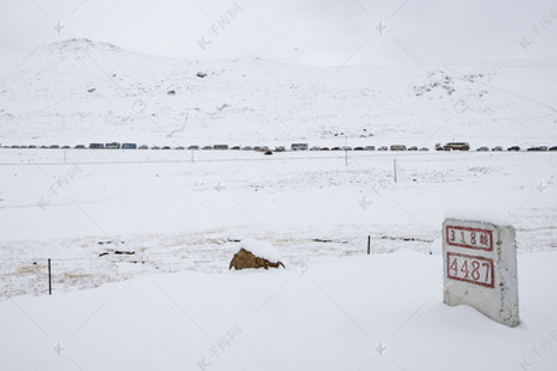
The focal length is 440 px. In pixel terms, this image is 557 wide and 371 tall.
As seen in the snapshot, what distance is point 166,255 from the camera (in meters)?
11.1

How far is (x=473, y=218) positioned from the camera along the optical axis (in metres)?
5.13

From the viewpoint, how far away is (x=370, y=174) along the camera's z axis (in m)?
25.2

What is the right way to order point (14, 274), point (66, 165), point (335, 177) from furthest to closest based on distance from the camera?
point (66, 165) → point (335, 177) → point (14, 274)

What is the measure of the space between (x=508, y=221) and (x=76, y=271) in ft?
27.8

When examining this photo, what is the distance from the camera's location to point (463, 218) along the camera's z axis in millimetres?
5241

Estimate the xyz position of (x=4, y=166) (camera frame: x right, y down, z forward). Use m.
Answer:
(-18.07, -1.30, 28.50)

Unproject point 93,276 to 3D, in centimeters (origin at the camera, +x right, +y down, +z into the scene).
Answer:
(-388, 187, 937)

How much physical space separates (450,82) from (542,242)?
219 ft

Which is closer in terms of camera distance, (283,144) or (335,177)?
(335,177)

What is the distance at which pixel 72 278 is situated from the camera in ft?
30.0

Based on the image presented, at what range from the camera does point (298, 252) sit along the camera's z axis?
11.3m

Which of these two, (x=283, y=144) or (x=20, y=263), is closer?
(x=20, y=263)

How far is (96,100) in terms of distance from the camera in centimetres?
6787

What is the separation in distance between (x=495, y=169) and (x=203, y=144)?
98.9ft

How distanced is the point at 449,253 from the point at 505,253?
0.64 m

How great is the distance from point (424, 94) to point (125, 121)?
148 feet

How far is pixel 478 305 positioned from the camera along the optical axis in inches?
202

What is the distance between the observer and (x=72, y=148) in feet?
139

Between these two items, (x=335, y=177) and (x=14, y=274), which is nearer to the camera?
(x=14, y=274)

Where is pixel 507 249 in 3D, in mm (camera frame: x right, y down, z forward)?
(2411, 653, 4835)

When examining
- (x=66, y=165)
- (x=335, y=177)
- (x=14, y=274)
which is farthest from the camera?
(x=66, y=165)

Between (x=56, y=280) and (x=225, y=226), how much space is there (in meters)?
6.37
